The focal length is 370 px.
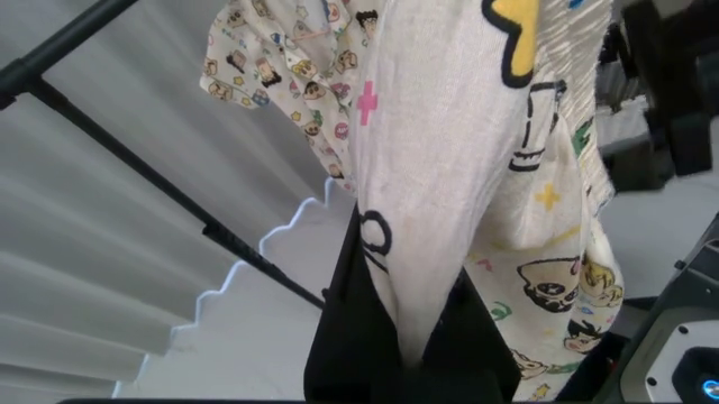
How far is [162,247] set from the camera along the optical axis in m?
1.334

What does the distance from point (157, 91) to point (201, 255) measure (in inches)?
26.25

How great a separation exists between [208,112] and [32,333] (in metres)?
0.912

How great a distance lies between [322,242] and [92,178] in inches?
32.62

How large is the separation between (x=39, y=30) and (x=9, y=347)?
3.157 feet

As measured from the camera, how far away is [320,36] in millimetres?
659

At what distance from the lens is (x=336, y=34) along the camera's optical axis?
63.6 cm

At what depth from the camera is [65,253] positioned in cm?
112.5

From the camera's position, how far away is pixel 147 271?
4.406 ft

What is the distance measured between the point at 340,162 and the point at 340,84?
0.229 meters

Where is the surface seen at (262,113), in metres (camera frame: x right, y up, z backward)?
(-0.347, 0.336, -1.321)

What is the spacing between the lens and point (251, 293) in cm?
150.5

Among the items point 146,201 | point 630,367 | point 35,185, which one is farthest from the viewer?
point 146,201

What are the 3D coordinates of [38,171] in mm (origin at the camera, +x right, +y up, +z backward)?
(-892, 97, -994)

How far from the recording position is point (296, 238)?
1589 millimetres

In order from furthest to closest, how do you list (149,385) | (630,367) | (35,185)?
(149,385), (35,185), (630,367)

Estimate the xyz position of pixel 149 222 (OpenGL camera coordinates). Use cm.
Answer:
(-73.1, -6.1, -126.6)

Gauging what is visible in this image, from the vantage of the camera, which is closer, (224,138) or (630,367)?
(630,367)

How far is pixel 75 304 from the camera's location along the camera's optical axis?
1202 millimetres

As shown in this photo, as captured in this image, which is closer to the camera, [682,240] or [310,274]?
[682,240]

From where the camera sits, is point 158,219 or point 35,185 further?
point 158,219

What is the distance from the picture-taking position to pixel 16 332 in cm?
111.3

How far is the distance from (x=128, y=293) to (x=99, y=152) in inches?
21.23
